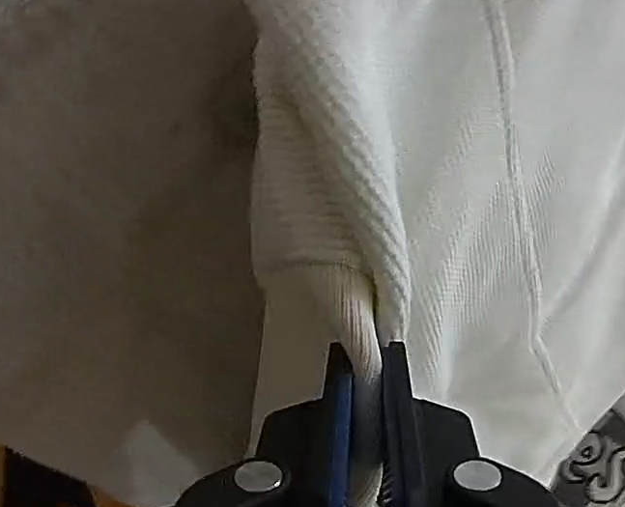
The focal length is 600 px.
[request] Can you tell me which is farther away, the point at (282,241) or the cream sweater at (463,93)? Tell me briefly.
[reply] Probably the cream sweater at (463,93).
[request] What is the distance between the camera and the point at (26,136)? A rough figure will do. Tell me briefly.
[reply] Maybe 14 centimetres.
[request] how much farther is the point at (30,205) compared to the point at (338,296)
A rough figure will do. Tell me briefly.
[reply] 3 centimetres.
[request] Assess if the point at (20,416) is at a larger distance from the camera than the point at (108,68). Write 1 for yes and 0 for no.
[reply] 1
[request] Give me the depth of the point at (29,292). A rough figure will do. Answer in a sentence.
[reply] I'd say 16 centimetres.
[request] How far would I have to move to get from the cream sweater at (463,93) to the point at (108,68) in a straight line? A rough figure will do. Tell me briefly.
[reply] ~11 centimetres
